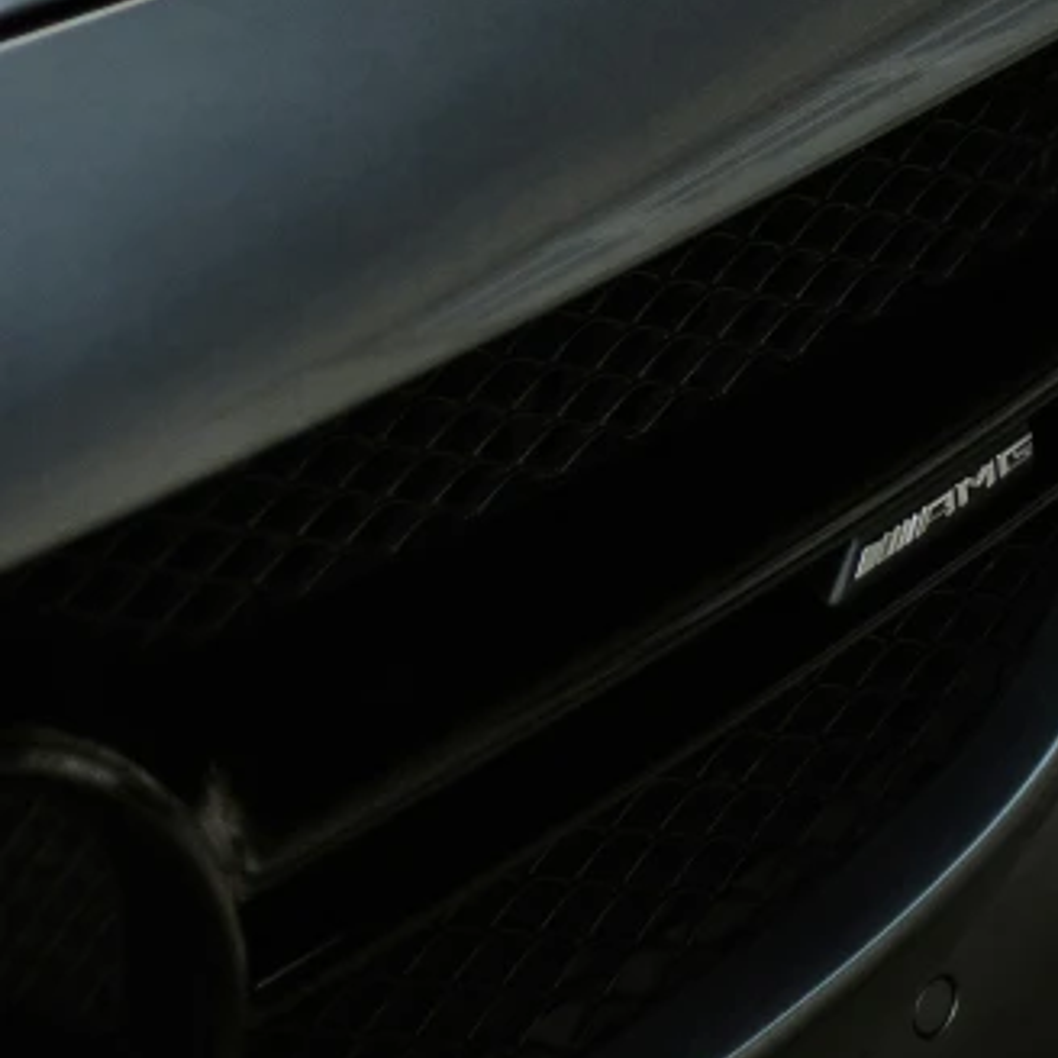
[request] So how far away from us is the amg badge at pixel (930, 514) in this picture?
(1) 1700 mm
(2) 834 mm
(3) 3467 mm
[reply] (1)
